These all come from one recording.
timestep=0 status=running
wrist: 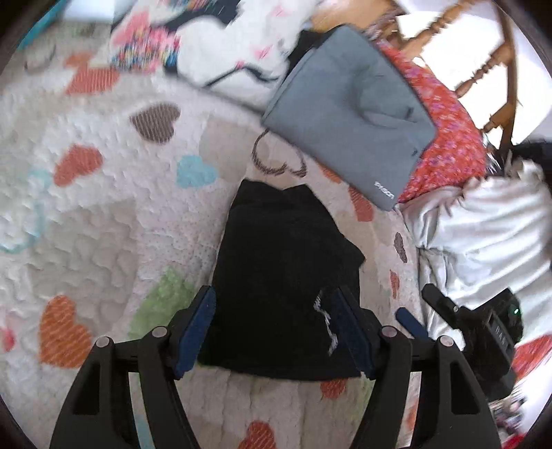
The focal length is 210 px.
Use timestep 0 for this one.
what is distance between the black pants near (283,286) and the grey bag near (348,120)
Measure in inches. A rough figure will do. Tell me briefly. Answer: 14 inches or so.
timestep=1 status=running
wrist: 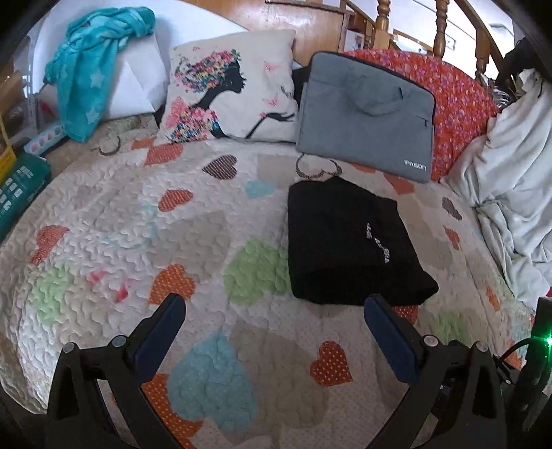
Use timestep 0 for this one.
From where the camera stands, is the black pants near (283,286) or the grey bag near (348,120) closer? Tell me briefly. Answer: Going with the black pants.
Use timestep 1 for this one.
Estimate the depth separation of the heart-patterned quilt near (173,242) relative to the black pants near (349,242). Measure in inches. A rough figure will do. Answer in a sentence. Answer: The heart-patterned quilt near (173,242) is farther by 2 inches.
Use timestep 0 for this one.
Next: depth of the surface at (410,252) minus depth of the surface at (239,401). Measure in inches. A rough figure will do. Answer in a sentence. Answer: The surface at (410,252) sits 15 inches further back.
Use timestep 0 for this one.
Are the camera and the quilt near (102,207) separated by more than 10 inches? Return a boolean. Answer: False
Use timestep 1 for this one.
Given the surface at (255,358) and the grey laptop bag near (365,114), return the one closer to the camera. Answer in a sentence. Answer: Pretty sure it's the surface at (255,358).
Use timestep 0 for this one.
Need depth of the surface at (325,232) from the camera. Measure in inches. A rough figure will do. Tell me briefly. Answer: Looks like 9 inches.
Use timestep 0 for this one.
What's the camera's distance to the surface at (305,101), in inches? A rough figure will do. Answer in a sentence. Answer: That's 13 inches.
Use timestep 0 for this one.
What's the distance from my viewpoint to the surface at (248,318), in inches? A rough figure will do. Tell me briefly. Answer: 6 inches or so.
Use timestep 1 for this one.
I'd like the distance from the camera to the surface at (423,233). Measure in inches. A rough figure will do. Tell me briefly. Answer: 13 inches from the camera.
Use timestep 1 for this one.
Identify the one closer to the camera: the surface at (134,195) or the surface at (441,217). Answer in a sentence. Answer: Pretty sure it's the surface at (134,195).
